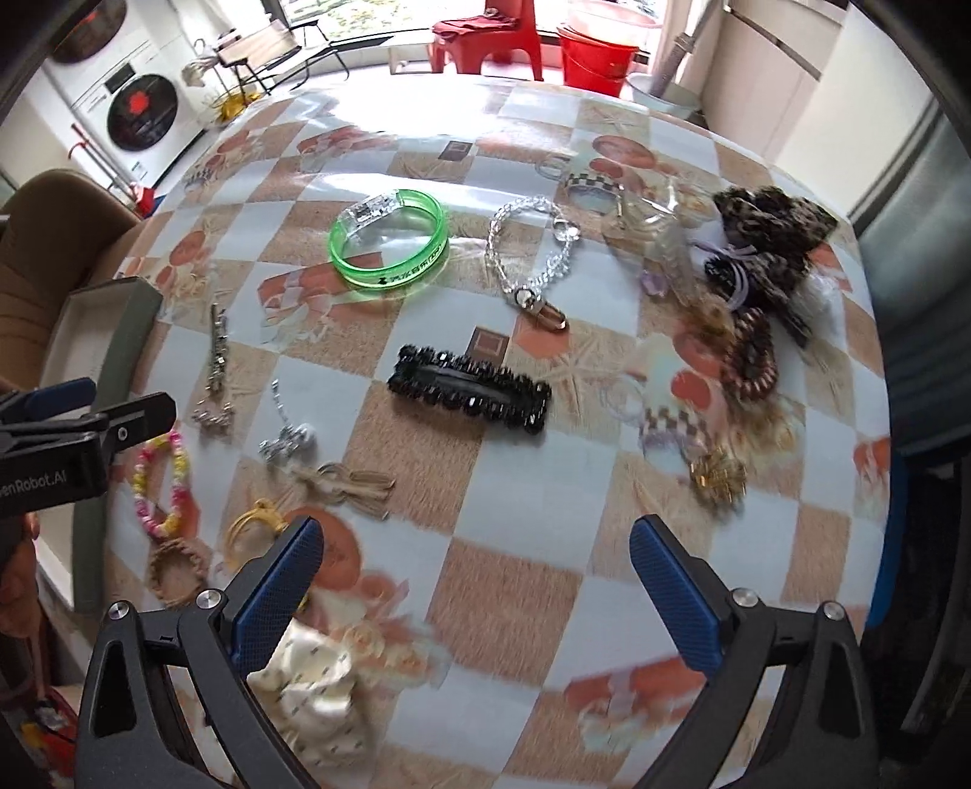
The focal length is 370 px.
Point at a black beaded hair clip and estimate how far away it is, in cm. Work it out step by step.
Location: (443, 379)
Endpoints: (396, 365), (546, 409)
Apparent span = sqrt((546 - 396)^2 + (409 - 365)^2) = 156 px
Real span ≈ 8.0 cm
Distance from the camera = focal length * real span / apparent span = 370 * 8.0 / 156 = 19.0 cm
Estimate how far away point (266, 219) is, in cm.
24.0
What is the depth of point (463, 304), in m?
0.20
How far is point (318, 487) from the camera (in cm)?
18.1
